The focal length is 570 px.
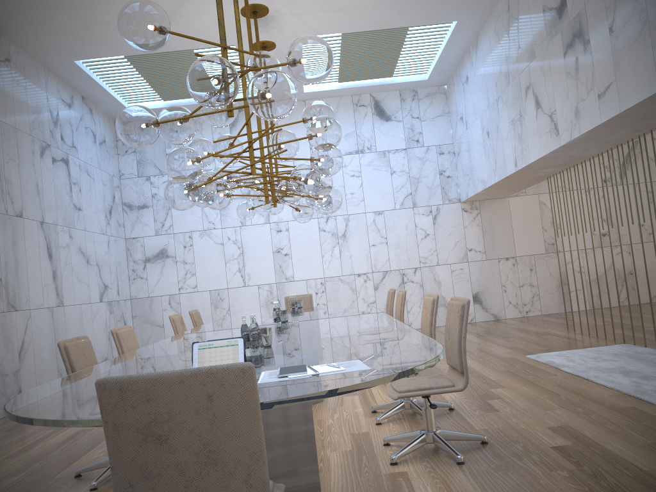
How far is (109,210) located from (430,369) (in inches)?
285

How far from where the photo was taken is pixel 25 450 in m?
5.07

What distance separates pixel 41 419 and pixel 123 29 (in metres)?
2.07

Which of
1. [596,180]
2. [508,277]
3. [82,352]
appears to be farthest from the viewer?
[508,277]

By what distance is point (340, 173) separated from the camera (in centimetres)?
1185

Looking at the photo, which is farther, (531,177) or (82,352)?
(531,177)

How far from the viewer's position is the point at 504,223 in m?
11.8

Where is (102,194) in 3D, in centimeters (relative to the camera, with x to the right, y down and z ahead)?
(-426, -97, 1073)

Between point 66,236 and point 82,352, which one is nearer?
point 82,352

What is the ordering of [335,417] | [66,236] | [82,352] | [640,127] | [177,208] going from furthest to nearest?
[66,236], [640,127], [335,417], [177,208], [82,352]

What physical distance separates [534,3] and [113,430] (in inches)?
286

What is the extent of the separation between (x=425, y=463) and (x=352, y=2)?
253 inches

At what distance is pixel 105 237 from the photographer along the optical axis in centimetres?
1066

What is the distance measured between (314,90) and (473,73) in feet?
10.4

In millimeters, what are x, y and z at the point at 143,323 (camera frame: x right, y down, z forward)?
(-3787, 1582, 11642)

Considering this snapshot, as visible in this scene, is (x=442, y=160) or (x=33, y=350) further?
(x=442, y=160)

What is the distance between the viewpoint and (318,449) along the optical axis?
413 cm

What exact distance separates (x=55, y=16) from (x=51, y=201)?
270 centimetres

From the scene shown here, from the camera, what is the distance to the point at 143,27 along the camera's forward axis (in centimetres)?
305

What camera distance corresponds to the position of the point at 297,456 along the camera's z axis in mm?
2857

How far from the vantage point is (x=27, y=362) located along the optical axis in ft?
24.5

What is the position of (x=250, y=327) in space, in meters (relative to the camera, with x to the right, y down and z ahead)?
(-0.48, 0.51, 3.56)

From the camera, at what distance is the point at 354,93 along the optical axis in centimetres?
1183
